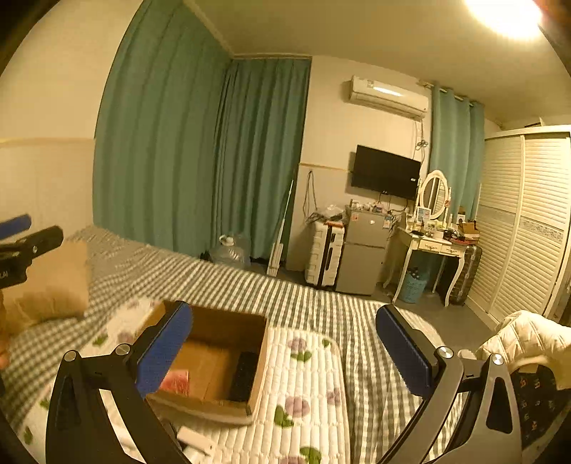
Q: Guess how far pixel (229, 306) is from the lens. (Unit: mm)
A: 556 mm
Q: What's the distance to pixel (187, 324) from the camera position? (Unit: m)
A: 0.098 m
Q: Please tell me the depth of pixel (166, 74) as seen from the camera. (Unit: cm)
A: 108.0 cm
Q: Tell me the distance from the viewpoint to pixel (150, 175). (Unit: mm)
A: 1297 mm
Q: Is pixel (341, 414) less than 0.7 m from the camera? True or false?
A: True
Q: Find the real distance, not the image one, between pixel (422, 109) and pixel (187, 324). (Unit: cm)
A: 264.1 cm
